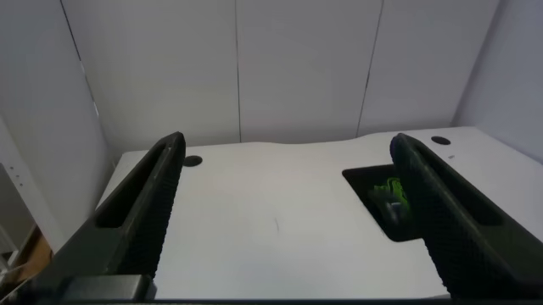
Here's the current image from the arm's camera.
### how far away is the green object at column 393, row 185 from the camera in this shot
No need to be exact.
27 inches.

